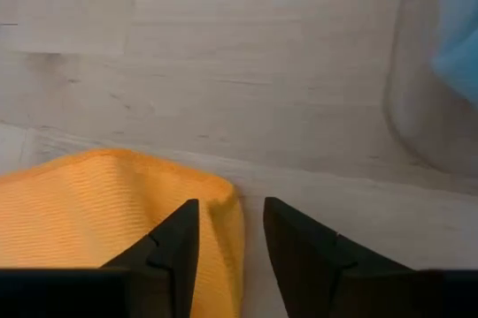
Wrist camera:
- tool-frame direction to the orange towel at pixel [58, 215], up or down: down
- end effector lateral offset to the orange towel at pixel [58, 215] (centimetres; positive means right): -8.6
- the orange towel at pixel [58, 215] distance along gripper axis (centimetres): 3.2
